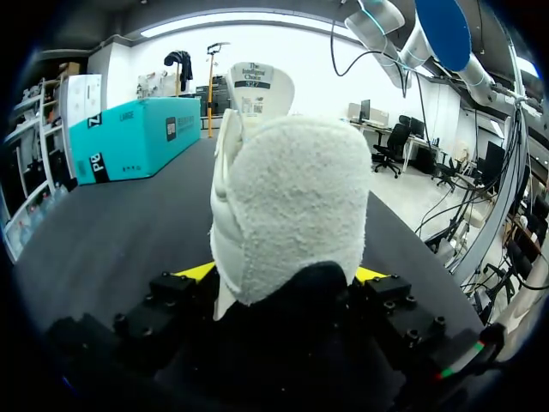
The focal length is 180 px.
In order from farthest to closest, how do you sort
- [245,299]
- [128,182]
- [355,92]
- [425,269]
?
[355,92]
[128,182]
[425,269]
[245,299]

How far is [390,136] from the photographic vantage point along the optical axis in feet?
7.975

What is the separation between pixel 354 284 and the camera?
0.080 m

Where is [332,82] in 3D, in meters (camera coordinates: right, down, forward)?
(0.980, -2.175, 2.677)

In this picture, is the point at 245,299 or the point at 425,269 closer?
the point at 245,299

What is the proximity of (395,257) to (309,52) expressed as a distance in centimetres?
346.8

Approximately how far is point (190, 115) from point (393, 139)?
295.8 centimetres

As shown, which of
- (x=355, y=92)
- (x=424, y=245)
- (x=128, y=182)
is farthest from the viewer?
(x=355, y=92)

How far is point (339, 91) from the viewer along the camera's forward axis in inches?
109.11

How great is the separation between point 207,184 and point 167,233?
0.404ft

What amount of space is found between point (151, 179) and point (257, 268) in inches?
13.09

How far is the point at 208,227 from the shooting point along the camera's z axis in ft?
0.600

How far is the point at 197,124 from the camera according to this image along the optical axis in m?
0.568

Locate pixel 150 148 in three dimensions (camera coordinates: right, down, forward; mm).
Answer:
(-250, -104, 277)

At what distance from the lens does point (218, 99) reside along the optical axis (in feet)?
7.474

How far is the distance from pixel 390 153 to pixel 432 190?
1.124 m

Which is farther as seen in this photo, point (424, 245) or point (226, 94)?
point (226, 94)

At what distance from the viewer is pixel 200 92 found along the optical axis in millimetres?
2171

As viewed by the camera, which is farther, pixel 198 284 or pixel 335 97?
pixel 335 97

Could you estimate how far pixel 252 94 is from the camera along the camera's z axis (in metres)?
0.143

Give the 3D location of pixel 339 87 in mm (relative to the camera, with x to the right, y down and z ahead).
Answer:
(1123, -2129, 2728)

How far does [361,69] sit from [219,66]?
2632 mm

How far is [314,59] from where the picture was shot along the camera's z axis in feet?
7.910
